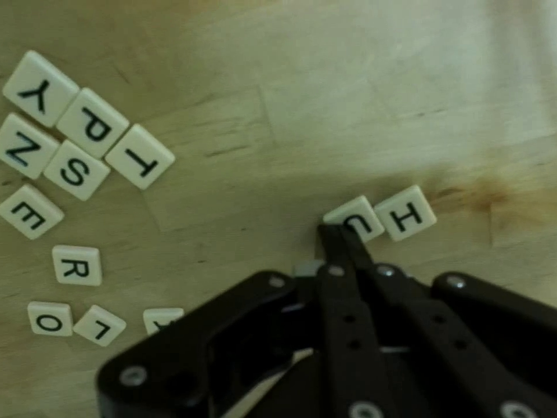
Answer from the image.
From where this photo was taken, how far away is point (556, 126)? Round it.
16 cm, roughly.

Report the depth value at point (54, 274). Round it.
Estimated at 18 cm.

Need depth of point (454, 219) from the camera. Round it.
The depth is 17 cm.

